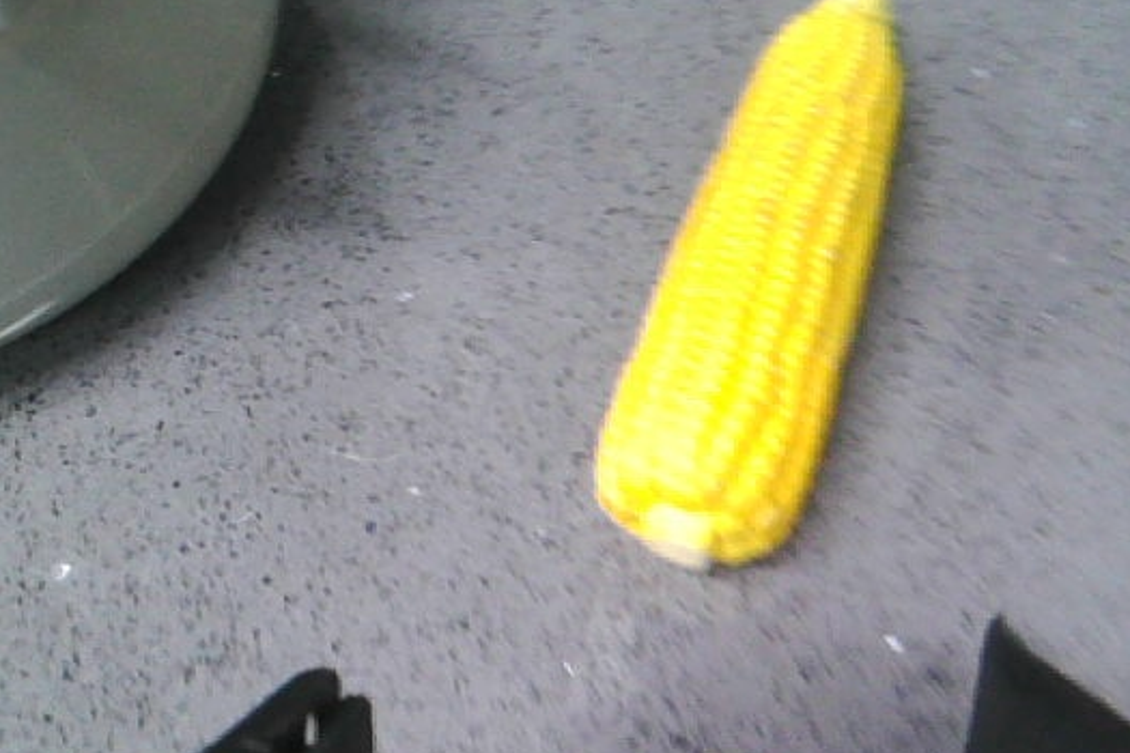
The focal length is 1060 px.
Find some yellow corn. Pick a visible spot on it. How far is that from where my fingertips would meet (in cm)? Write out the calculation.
Where the fingertips would meet: pixel (672, 738), depth ≈ 11.7 cm
Yellow corn: pixel (717, 424), depth ≈ 23.6 cm
Forward = object depth − fingertip depth = 23.6 − 11.7 = 11.9 cm
Right of the fingertips ≈ 1.3 cm
Down from the fingertips ≈ -3.7 cm
Straight-line distance = √(forward² + right² + down²) = √(11.9² + 1.3² + (-3.7)²) = 12.5 cm
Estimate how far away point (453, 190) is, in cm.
31.9
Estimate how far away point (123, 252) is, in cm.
28.2
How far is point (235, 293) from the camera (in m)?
0.31
